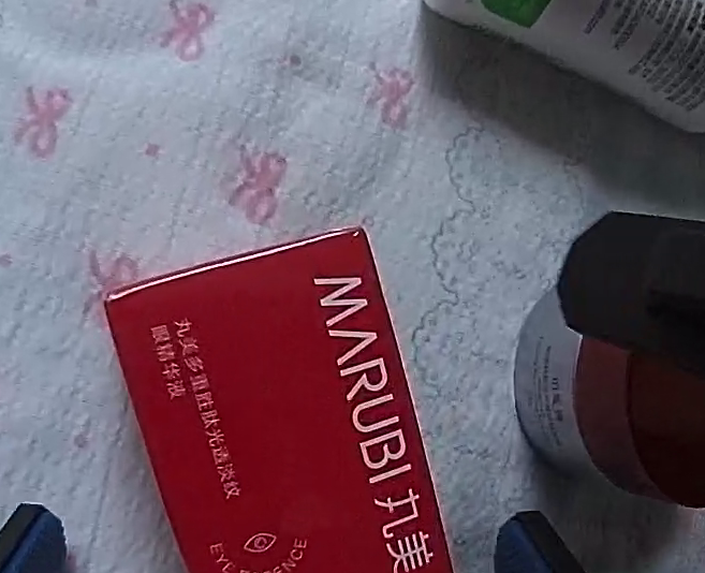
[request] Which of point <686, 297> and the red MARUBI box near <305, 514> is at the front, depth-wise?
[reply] point <686, 297>
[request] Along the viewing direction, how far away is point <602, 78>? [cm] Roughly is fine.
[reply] 15
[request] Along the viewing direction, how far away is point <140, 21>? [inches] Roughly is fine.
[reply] 5
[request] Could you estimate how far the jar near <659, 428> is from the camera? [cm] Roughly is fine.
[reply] 11
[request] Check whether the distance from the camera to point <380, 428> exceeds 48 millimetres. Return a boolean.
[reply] true
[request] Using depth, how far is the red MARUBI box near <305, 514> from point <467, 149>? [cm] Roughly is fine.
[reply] 9
